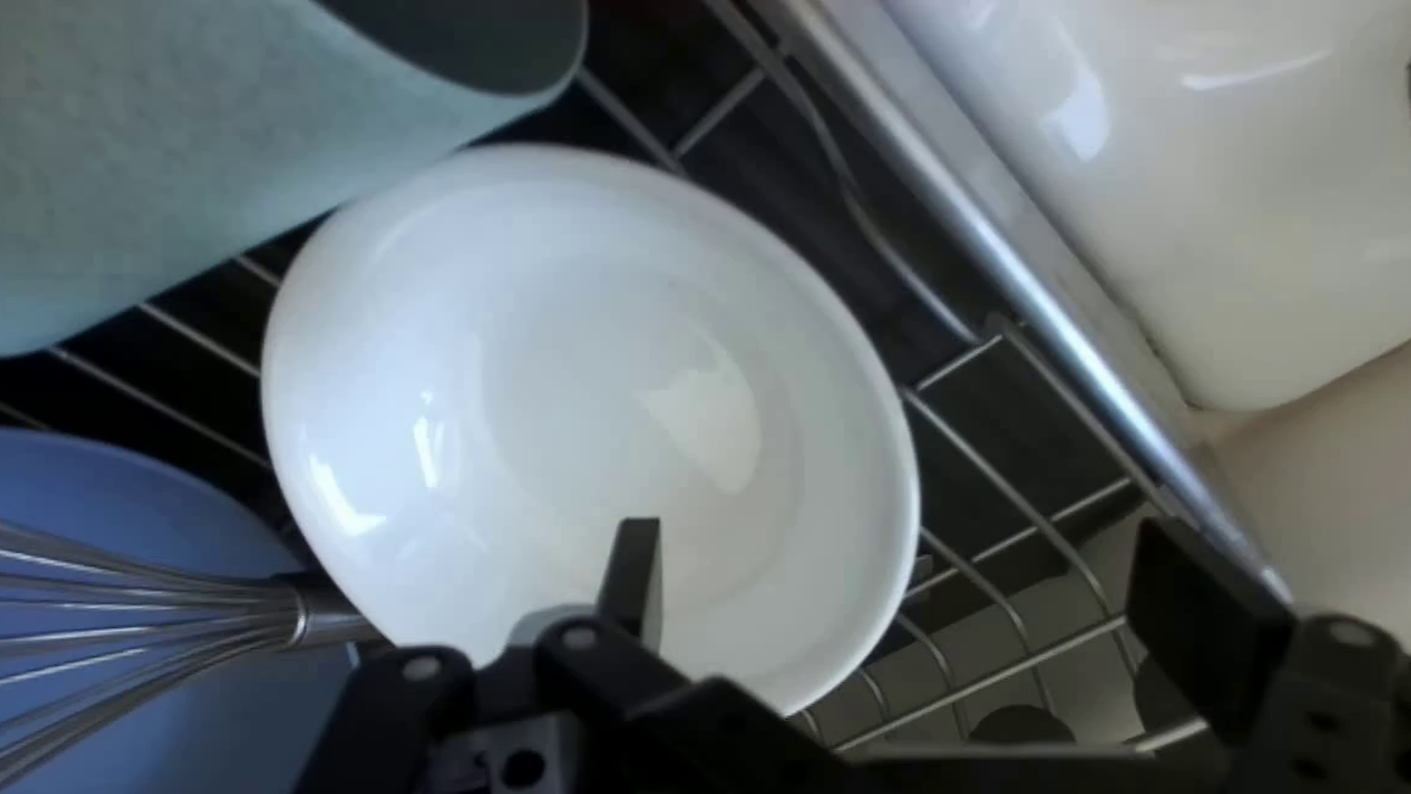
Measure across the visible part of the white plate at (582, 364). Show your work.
Physical size ≈ 13.4 cm
Edges: (262, 364), (917, 469)
Size in pixels = √((917 − 262)² + (469 − 364)²) = 663 px
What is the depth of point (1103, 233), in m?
0.257
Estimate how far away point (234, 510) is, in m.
0.230
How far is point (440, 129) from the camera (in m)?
0.130
